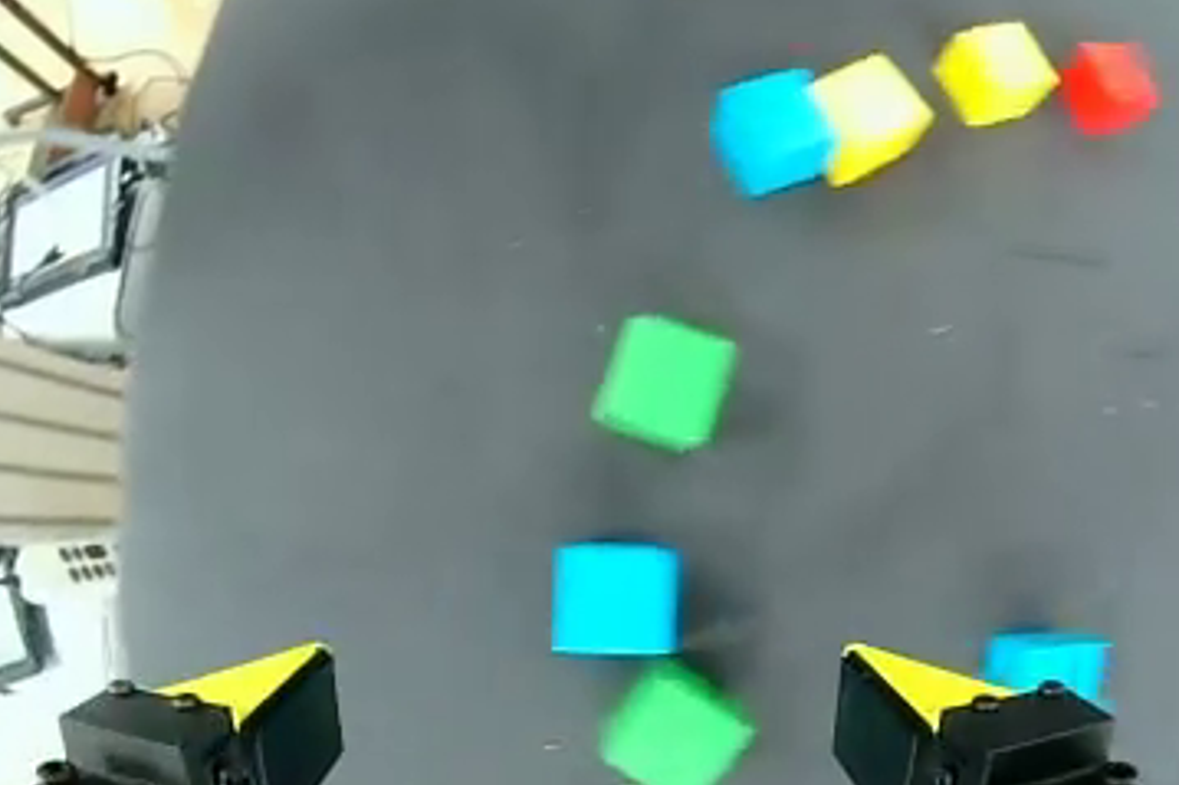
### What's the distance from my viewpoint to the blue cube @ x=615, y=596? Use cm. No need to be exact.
Roughly 18 centimetres from the viewpoint.

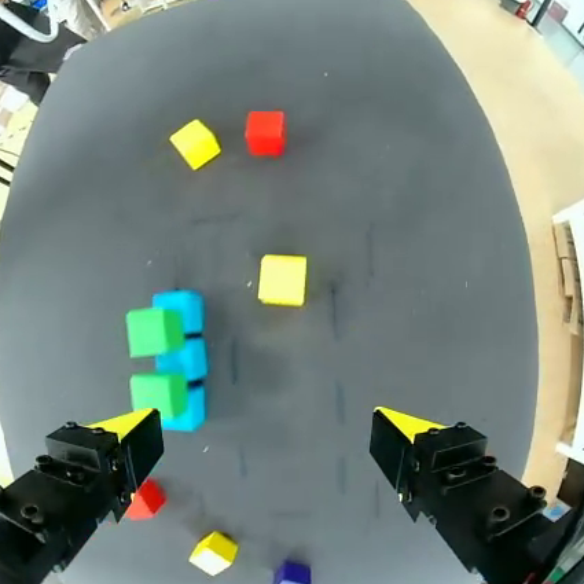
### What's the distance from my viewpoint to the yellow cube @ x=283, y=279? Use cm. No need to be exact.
Roughly 20 centimetres from the viewpoint.

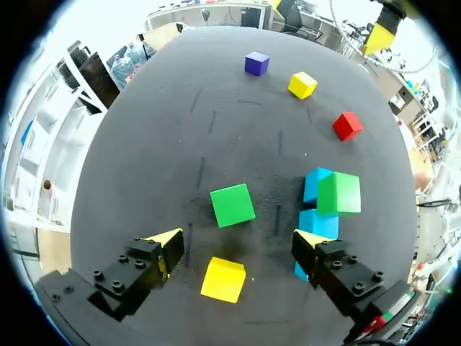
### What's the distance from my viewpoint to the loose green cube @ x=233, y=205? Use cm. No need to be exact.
Roughly 12 centimetres from the viewpoint.

